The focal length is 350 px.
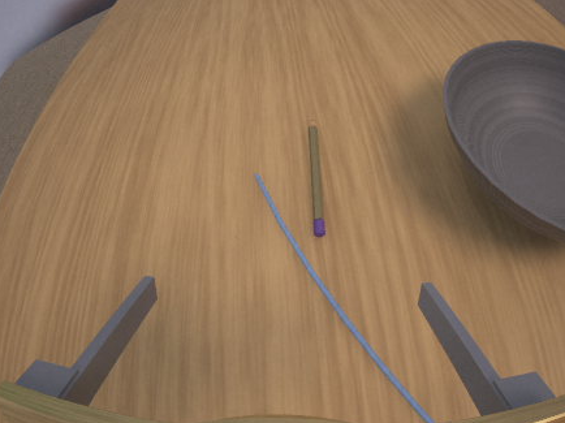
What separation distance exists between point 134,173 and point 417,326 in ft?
0.958

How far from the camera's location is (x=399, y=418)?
0.570ft

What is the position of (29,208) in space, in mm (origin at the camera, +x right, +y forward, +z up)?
(-312, 359, 2)

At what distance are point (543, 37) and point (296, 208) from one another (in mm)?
389

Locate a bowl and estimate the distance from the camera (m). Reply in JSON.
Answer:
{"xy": [559, 143], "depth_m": 0.237}

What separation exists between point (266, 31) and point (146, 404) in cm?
44.4

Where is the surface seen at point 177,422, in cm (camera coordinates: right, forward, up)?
(-7.0, 19.9, -14.0)

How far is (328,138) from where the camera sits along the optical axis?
300 mm

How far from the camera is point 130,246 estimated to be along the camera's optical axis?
28.7cm

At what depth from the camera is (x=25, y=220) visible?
1.145 feet

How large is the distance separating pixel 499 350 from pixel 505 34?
0.369 m

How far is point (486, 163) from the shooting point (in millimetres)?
240

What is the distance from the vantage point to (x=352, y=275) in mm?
230

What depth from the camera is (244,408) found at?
19.8cm

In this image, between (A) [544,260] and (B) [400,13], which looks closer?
(A) [544,260]

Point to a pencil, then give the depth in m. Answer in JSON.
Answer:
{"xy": [316, 182], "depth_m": 0.268}

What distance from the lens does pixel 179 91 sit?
39.9 cm
